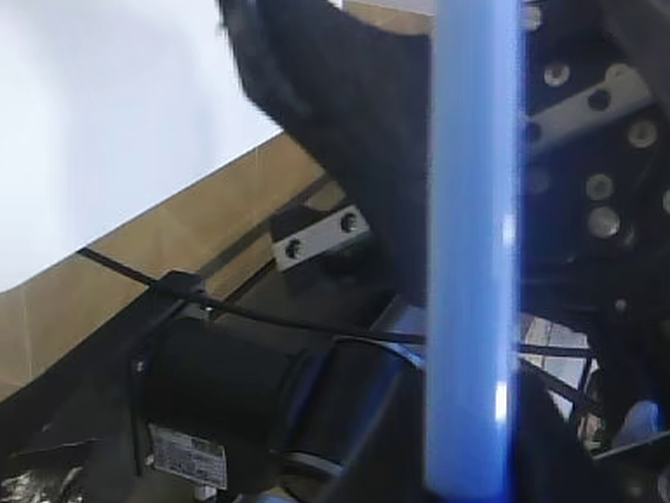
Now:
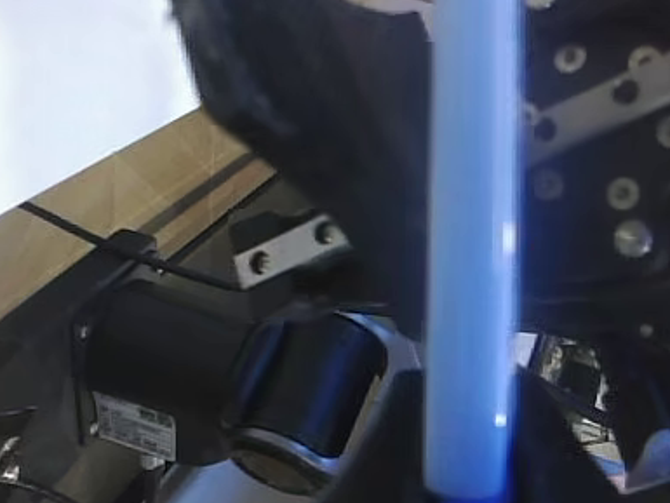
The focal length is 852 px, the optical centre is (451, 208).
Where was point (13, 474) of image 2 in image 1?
[76, 502]
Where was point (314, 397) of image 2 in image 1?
[355, 423]
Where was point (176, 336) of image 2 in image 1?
[225, 368]
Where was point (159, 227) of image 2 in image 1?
[205, 276]
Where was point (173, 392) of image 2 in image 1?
[222, 421]
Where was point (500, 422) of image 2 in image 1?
moved
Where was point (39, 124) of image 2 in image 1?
[97, 173]
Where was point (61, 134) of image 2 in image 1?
[117, 183]
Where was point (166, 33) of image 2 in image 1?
[210, 87]
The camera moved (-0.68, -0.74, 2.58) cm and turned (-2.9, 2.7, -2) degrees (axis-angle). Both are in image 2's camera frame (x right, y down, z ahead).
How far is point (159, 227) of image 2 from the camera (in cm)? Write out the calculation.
Match in image 1: (205, 276)
Lens distortion: small
Without the rotation = (205, 276) rotated by (2.9, -2.7, 2) degrees = (160, 224)
Disparity in y = 224 - 227 = -3 px, too small to triangulate
Depth ~ 204.0 cm
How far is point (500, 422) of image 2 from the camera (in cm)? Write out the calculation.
Match in image 1: it moved, so can't triangulate
Depth ~ 8.1 cm
